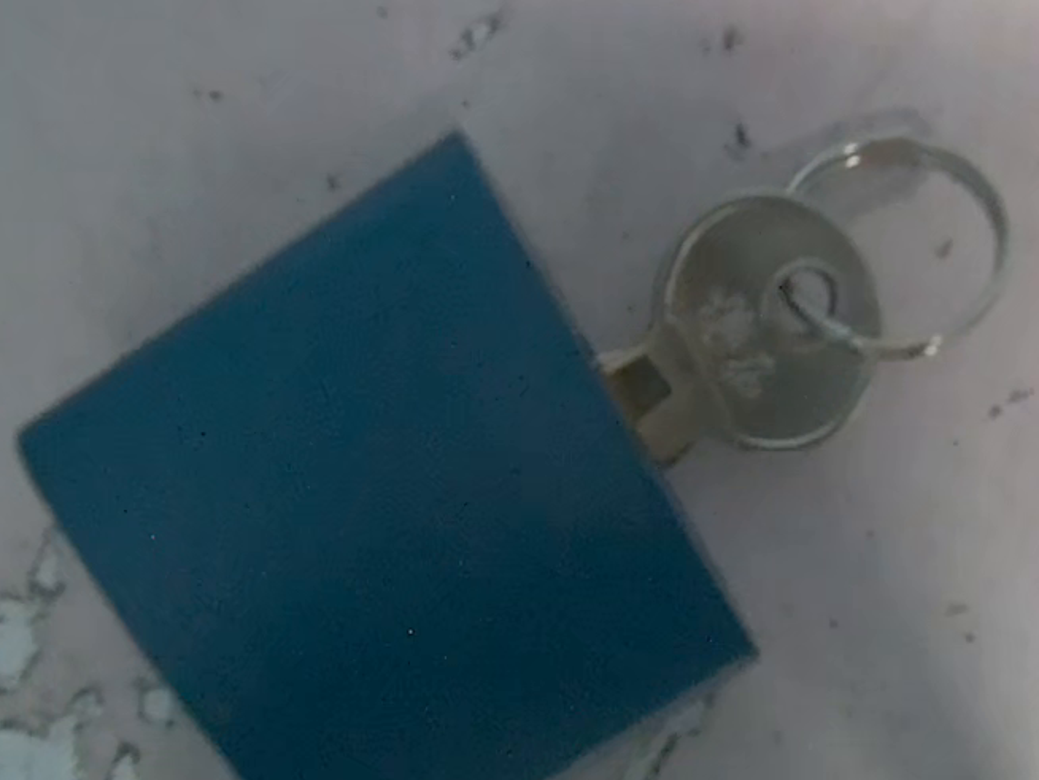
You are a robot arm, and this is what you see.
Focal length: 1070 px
> What does the thin silver key measure across? (in cm)
1.9
> please estimate depth for the thin silver key
(in cm)
8.8
